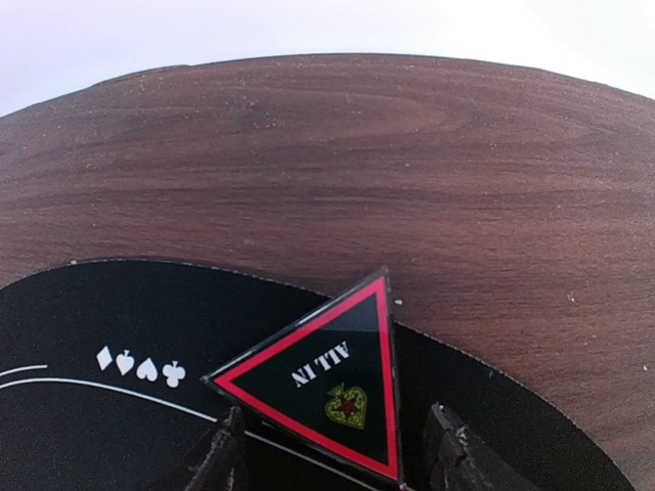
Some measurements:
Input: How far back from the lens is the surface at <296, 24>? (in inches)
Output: 6.8 in from the camera.
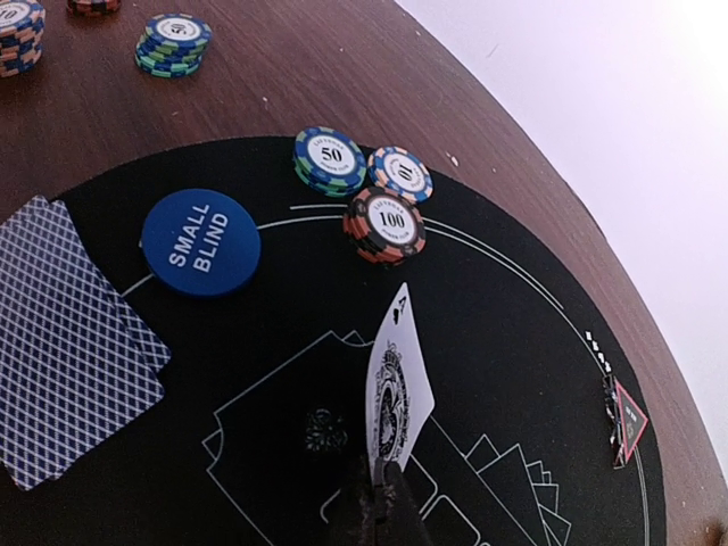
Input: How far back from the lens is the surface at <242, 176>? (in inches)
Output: 6.6 in from the camera.
